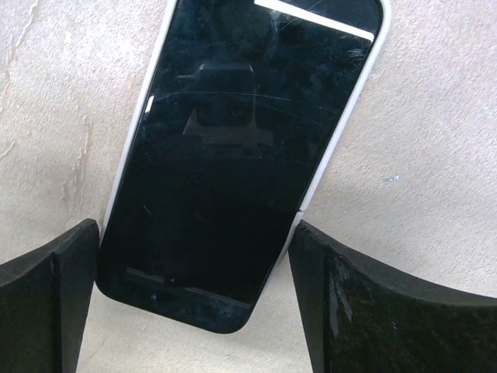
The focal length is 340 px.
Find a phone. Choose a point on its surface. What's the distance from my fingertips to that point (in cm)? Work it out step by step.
Where the fingertips would meet: at (194, 226), depth ≈ 15.0 cm
Phone: at (261, 64), depth ≈ 11.9 cm
Forward = object depth - fingertip depth = 11.9 - 15.0 = -3.1 cm
Right of the fingertips ≈ 2.4 cm
Down from the fingertips ≈ -6.1 cm
Straight-line distance = sqrt(forward^2 + right^2 + down^2) = sqrt((-3.1)^2 + 2.4^2 + (-6.1)^2) = 7.3 cm
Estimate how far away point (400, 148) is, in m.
0.137
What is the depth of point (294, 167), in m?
0.129
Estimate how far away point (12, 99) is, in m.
0.142
